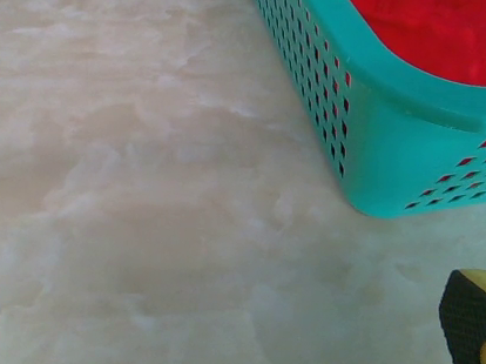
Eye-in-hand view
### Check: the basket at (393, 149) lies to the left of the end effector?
no

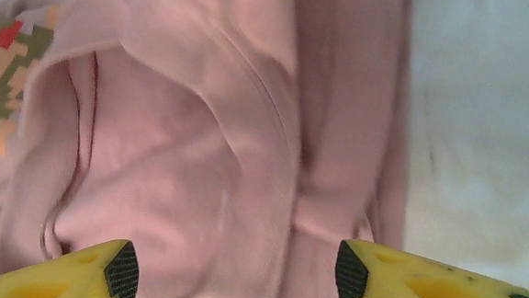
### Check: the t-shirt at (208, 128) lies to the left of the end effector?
yes

